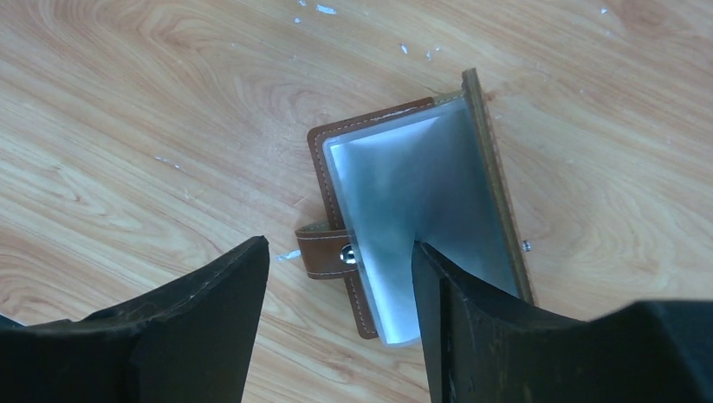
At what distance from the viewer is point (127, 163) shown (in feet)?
0.59

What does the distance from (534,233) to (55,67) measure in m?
0.24

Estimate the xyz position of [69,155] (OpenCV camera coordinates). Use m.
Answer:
(-0.142, -0.023, 0.181)

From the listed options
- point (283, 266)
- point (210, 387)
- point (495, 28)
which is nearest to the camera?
point (210, 387)

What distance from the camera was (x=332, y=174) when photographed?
14.8 cm

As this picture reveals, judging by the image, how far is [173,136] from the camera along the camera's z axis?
0.17m

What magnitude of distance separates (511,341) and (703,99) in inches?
6.71

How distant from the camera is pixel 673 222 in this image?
0.537ft

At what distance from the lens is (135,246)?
18.5cm

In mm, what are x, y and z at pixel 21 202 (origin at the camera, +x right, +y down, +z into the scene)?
(-171, 1, 187)

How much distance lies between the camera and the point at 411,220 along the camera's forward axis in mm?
148

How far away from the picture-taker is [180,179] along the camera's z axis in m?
0.18

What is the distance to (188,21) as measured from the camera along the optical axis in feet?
0.55

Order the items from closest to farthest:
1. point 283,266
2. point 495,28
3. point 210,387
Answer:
point 210,387 < point 495,28 < point 283,266

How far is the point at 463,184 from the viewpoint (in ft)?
0.47

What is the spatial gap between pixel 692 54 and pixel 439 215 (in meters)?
0.12

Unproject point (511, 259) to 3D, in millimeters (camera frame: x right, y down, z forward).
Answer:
(62, 23, 149)

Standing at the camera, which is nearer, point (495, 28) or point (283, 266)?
point (495, 28)

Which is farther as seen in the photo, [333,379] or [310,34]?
[333,379]

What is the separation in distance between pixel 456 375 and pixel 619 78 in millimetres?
147

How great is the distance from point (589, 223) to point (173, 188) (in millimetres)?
195
